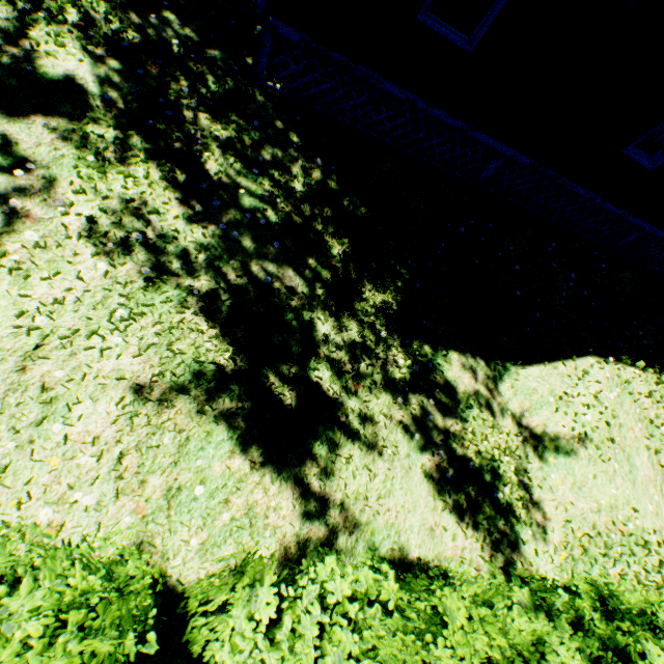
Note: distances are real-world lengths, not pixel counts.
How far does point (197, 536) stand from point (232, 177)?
458 centimetres

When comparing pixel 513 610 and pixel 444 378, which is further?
pixel 444 378

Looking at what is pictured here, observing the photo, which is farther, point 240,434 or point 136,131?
point 136,131

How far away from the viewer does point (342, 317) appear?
4.71 metres

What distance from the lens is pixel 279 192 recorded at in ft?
17.0

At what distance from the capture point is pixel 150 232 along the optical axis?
4074 mm

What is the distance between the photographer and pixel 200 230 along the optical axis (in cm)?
436

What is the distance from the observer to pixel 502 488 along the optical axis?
15.8 feet

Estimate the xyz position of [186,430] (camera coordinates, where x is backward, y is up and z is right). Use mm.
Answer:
(-3443, -1017, -1512)

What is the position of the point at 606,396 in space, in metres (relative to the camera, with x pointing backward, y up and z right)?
(-5.92, -1.16, 4.89)

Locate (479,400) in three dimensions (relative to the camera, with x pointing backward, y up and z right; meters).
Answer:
(-5.27, -1.10, 2.35)

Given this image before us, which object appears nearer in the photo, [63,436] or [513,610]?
[513,610]

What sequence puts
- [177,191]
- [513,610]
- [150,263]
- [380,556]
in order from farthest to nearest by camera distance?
[177,191]
[150,263]
[380,556]
[513,610]

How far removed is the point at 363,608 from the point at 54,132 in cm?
582

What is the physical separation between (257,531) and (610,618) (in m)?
3.20

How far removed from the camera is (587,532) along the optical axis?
4.73 m

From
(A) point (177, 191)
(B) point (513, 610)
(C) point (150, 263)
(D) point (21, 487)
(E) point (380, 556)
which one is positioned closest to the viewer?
(B) point (513, 610)

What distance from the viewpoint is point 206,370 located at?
3744 millimetres

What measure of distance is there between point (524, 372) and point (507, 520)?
8.14 feet

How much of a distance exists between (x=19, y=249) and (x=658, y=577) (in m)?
9.17

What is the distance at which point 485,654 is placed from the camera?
211 centimetres

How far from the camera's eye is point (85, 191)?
3877 mm

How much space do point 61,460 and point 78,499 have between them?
0.38m
